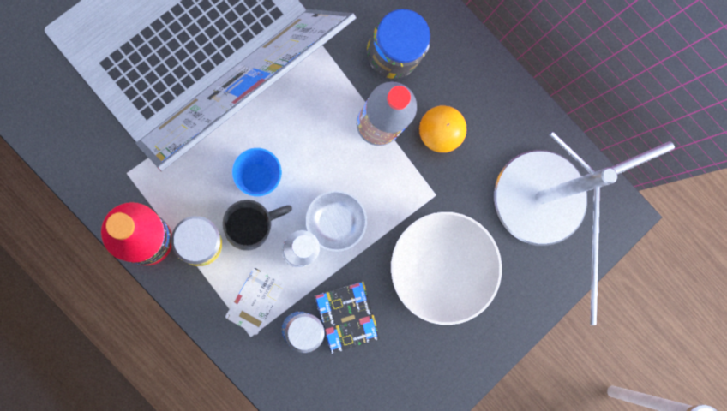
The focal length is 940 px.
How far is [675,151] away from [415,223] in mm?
507

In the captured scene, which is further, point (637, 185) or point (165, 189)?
point (637, 185)

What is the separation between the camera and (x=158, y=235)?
1.206 m

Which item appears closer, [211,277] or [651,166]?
[211,277]

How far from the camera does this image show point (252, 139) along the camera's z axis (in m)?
1.426

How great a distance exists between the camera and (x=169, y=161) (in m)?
1.214

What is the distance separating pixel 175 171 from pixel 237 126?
11.6 centimetres

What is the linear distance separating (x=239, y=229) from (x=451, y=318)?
342 millimetres

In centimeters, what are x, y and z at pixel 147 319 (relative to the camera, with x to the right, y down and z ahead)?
(-51.0, 27.0, 221.8)

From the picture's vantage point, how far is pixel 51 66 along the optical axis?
140.1 cm

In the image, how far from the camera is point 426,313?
54.99 inches

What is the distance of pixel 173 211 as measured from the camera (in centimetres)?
140.2

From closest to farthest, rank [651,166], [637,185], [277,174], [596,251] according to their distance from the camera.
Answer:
[596,251], [277,174], [651,166], [637,185]

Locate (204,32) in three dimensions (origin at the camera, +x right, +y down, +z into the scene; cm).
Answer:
(-24.0, -26.1, 142.1)

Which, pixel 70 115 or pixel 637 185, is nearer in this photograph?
pixel 70 115

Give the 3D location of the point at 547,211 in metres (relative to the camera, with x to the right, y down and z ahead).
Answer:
(0.285, 0.010, 1.459)

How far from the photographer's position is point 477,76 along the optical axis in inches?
58.26

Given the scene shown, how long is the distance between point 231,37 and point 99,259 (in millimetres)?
976

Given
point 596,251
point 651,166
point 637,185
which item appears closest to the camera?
point 596,251

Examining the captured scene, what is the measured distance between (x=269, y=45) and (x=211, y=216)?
268 mm

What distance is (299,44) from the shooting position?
4.246 feet

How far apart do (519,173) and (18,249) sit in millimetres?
1289

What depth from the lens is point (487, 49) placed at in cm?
148.6
